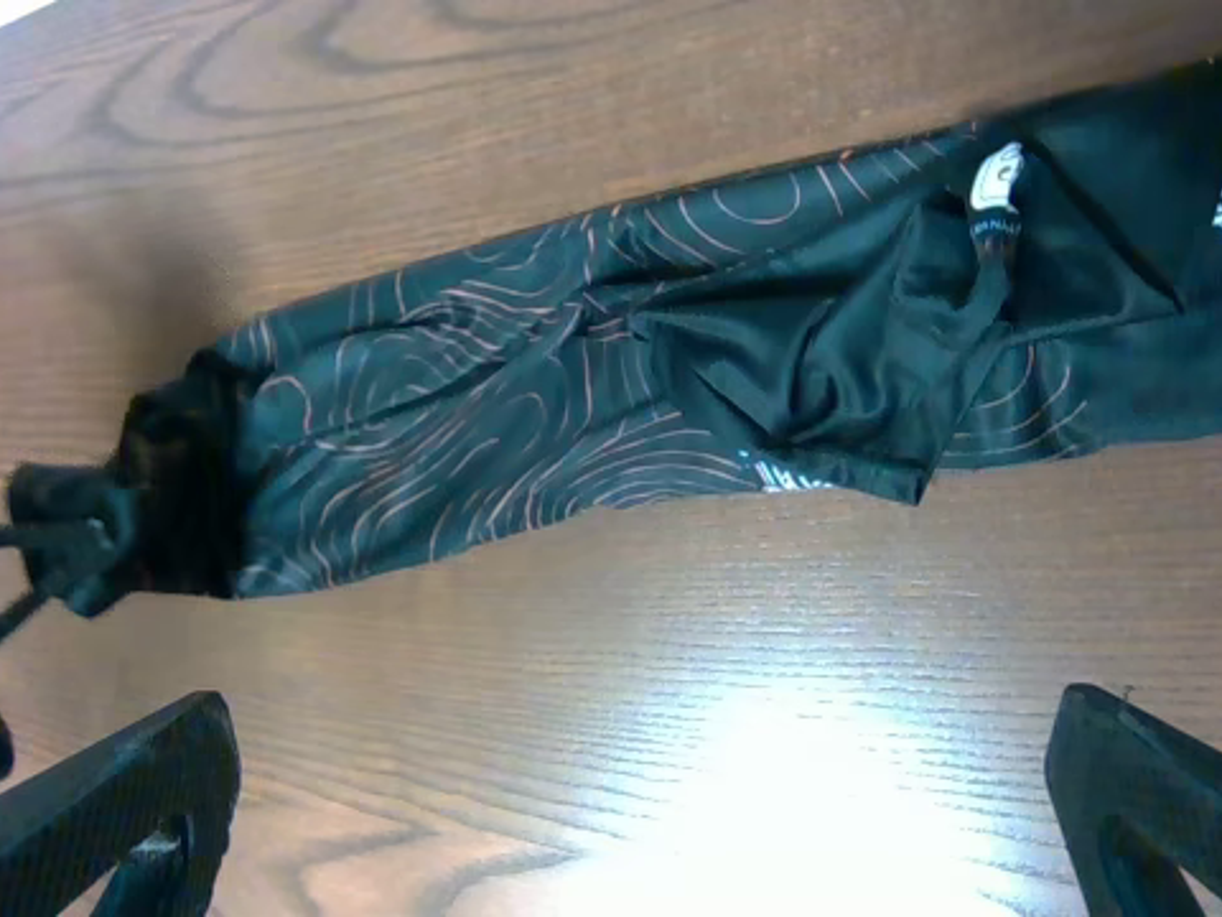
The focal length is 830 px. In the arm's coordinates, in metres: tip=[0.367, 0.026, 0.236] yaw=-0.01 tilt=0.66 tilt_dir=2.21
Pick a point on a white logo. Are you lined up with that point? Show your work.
White logo: pixel (1004, 166)
Spot straight below the gripper: (909, 594)
Offset right in the image ≈ 0.038 m
Offset up in the image ≈ 0.150 m
Image right, in the arm's axes = (cos(yaw), sin(yaw)) = (cos(-0.01), sin(-0.01)) = (1.000, -0.010)
Image up, in the arm's axes = (-sin(yaw), cos(yaw)) = (0.010, 1.000)
Move = offset right * image right + offset up * image up = 0.038 * (1.000, -0.010) + 0.150 * (0.010, 1.000) = (0.040, 0.150) m
Target = tip + move = (0.367, 0.026) + (0.040, 0.150) = (0.407, 0.176) m
Length of the move = sqrt(0.040^2 + 0.150^2) = 0.155 m
Lined up (within 0.02 m)? 0.155 >= 0.02, so no
